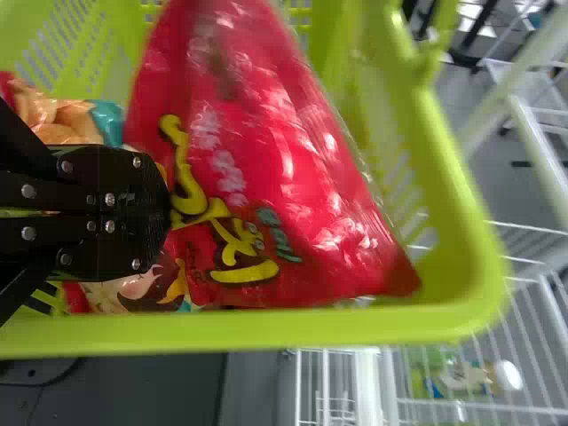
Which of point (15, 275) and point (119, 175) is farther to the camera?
point (119, 175)

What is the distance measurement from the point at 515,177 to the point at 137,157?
5.983ft

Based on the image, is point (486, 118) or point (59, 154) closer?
point (59, 154)

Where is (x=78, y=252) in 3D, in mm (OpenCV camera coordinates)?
(-69, 14, 115)

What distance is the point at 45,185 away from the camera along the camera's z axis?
0.098 metres

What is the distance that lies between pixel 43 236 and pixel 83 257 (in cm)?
2.0

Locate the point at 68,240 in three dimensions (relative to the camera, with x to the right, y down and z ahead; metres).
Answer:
(-0.068, 0.009, 0.108)

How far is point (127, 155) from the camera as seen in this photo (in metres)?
0.133

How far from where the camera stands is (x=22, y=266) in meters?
0.100

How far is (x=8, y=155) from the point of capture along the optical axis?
94 millimetres

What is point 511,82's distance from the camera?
25.0 cm

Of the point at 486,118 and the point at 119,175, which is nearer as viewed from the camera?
the point at 119,175

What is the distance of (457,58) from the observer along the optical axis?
2069mm

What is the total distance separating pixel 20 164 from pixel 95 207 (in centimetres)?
2.7

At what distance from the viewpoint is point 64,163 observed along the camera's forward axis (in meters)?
0.108

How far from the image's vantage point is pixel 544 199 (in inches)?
60.07

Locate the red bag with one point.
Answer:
(294, 177)

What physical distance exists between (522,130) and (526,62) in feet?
0.157
